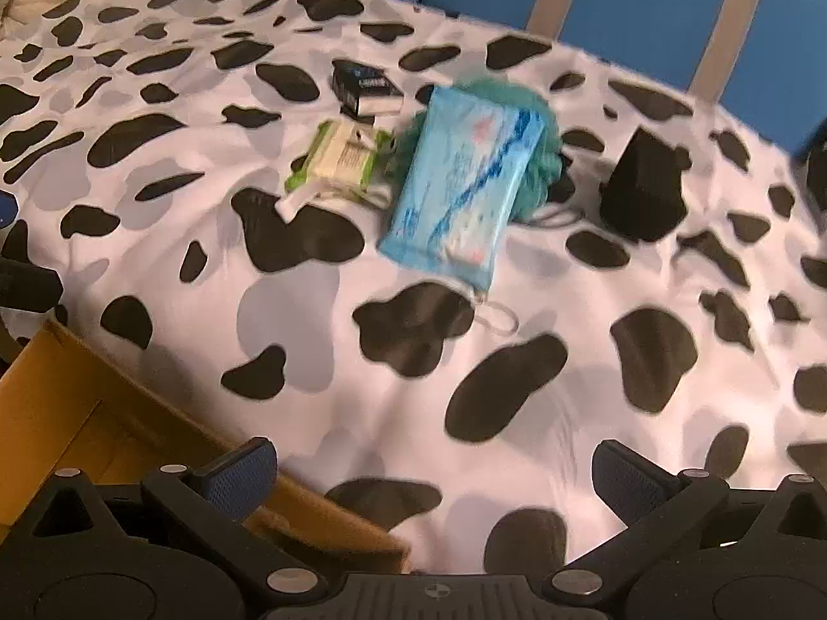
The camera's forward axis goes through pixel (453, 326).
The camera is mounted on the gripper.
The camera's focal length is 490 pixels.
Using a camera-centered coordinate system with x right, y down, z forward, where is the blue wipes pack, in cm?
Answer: (2.4, -11.4, 29.9)
